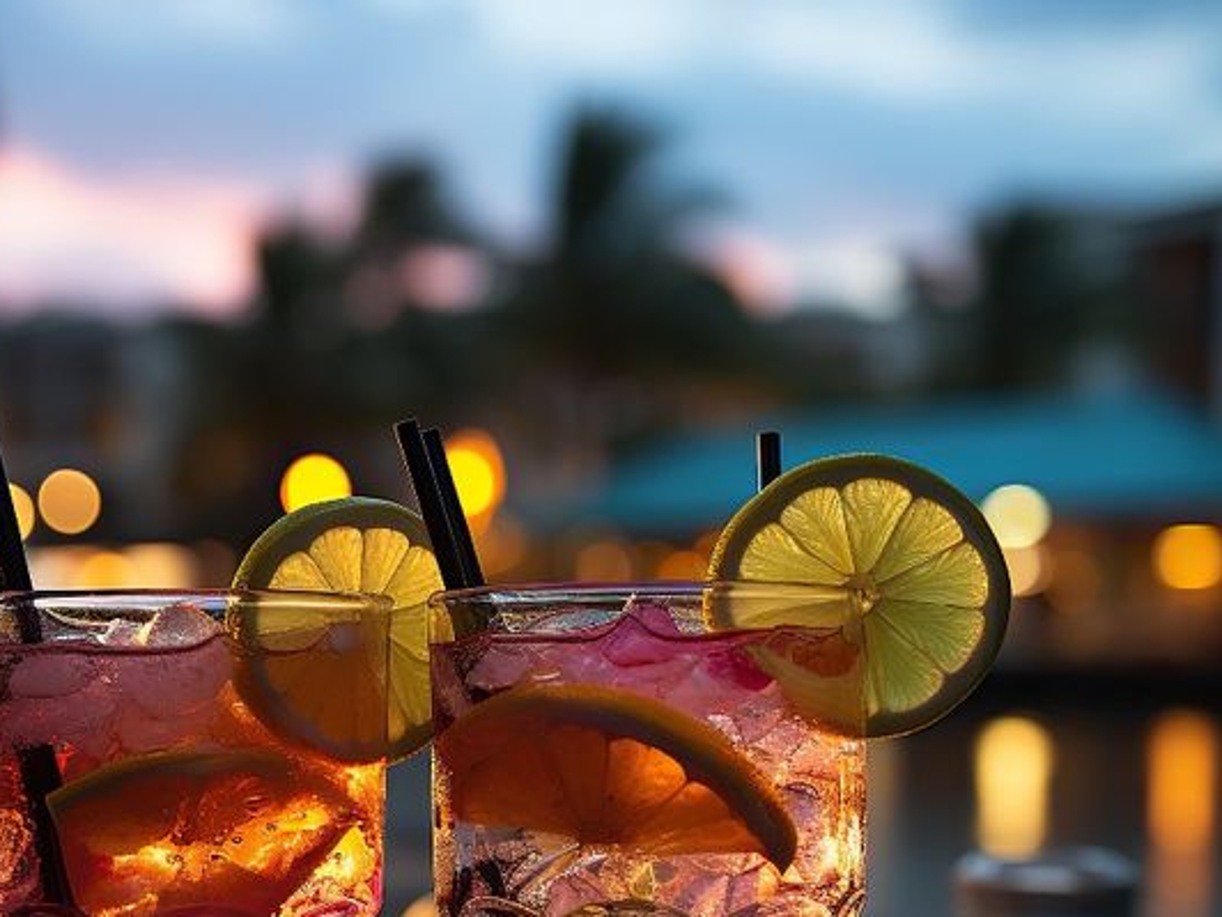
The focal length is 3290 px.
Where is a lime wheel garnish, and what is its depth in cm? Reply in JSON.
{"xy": [864, 591], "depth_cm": 65.3}
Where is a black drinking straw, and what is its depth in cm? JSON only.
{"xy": [10, 575], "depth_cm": 65.6}
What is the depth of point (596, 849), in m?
0.633
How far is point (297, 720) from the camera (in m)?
0.628
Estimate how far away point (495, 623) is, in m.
0.625
